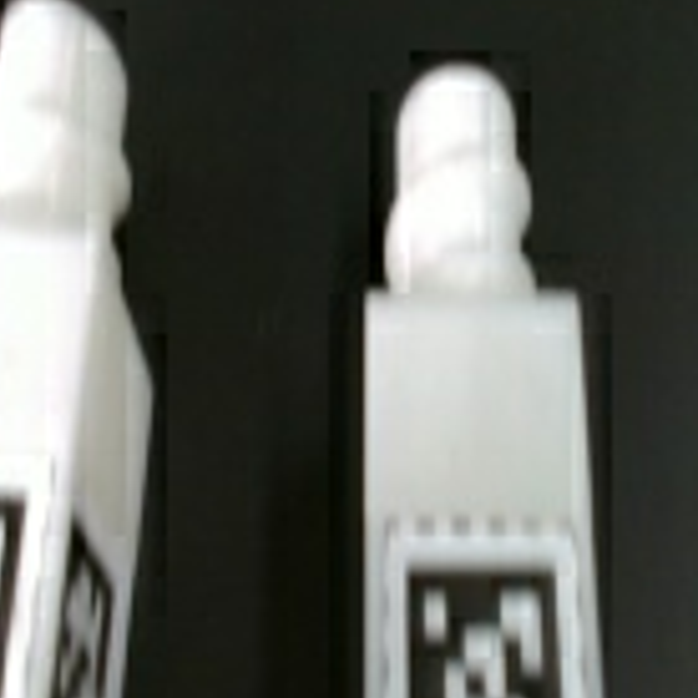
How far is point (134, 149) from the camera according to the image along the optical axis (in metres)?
0.155

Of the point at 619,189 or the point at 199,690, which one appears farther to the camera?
the point at 619,189

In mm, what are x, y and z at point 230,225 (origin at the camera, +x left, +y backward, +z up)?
(22, -151, 13)

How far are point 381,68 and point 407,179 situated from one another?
0.034 meters

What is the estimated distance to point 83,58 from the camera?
0.132m

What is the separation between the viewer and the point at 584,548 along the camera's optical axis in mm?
104

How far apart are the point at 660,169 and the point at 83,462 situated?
109mm

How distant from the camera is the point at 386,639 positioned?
0.101 metres

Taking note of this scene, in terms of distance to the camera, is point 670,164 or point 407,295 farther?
point 670,164

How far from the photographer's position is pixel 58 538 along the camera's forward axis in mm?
106

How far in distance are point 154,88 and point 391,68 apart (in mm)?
46

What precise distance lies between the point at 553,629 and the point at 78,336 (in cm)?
6.8

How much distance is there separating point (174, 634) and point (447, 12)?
86mm

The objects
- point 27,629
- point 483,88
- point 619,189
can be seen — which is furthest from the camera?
point 619,189

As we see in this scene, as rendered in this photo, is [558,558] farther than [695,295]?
No

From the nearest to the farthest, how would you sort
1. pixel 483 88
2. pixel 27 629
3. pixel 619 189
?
pixel 27 629 → pixel 483 88 → pixel 619 189

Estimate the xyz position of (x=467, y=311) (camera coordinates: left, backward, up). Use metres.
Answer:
(-0.017, -0.112, 0.003)

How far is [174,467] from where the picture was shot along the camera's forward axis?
14.0 centimetres

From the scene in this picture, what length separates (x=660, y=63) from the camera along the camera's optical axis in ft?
0.524

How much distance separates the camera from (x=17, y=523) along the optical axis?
10.6cm

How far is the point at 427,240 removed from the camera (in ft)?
0.398

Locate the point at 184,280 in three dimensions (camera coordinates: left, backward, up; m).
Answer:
(0.030, -0.149, 0.007)

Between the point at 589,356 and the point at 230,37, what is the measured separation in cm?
7.8
